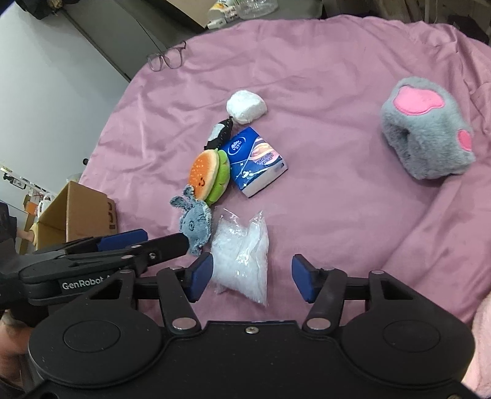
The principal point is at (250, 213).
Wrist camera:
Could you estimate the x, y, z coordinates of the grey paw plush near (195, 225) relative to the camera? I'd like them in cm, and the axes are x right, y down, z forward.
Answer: -5.5, 2.2, 21.9
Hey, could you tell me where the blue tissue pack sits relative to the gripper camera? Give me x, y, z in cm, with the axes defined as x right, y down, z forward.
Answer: 0.5, -3.8, 22.5
